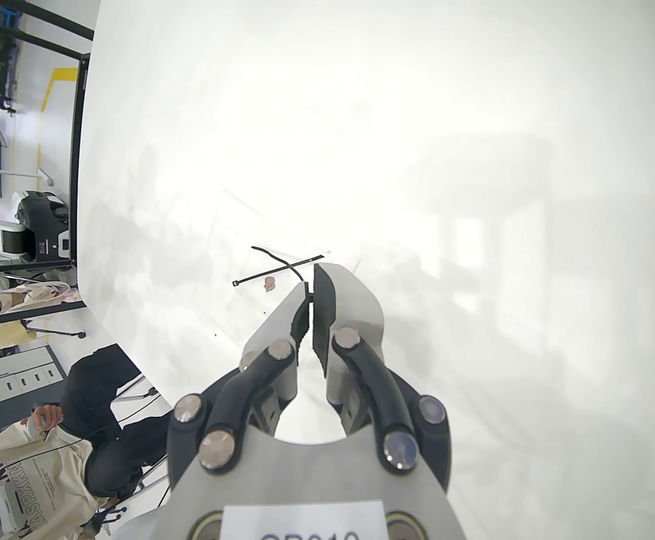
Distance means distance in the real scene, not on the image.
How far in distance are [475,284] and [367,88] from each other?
13.8 cm

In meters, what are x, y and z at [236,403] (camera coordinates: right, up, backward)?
(-0.022, -0.034, -0.068)

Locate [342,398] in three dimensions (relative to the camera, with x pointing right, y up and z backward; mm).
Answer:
(10, -42, -88)

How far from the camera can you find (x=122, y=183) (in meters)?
0.304

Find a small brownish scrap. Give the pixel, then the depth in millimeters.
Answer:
(268, 283), 211 millimeters

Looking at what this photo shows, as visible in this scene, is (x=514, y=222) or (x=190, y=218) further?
(x=190, y=218)

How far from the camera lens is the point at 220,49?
198 millimetres

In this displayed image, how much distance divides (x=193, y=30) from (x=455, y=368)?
0.363m

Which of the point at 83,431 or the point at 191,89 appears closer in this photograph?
the point at 191,89

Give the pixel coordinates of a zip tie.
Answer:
[271, 253]

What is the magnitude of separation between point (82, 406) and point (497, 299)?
1221 mm

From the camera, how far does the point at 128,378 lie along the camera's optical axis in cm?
93.3

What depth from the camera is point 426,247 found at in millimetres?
146

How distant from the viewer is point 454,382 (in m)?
0.150

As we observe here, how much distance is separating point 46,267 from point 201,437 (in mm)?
2506

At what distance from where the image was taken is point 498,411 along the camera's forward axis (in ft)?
0.460

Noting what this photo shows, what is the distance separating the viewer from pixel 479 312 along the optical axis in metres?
0.137

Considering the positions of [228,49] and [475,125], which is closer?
[475,125]

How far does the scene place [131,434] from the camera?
814mm
